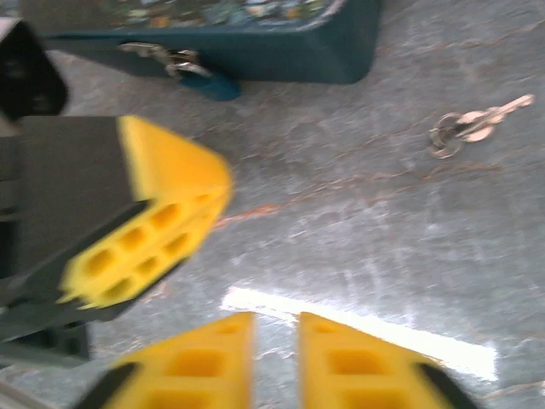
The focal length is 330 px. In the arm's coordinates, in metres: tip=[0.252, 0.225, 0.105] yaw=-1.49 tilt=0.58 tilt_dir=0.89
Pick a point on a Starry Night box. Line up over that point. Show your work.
Starry Night box: at (260, 40)
Where the gripper would land: (350, 258)
Error right in the picture ≈ -0.017 m
Error up in the picture ≈ 0.090 m
Picture right, in the arm's axes = (cos(yaw), sin(yaw)) = (cos(-1.49), sin(-1.49)) = (0.081, -0.997)
Picture up, in the arm's axes = (-sin(yaw), cos(yaw)) = (0.997, 0.081)
Move = error right × picture right + error up × picture up = -0.017 × (0.081, -0.997) + 0.090 × (0.997, 0.081) = (0.088, 0.024) m
New position = tip + move = (0.252, 0.225) + (0.088, 0.024) = (0.340, 0.249) m
Length of the move = √(0.088² + 0.024²) = 0.091 m
Already lined up (within 0.02 m)? 0.091 ≥ 0.02, so no
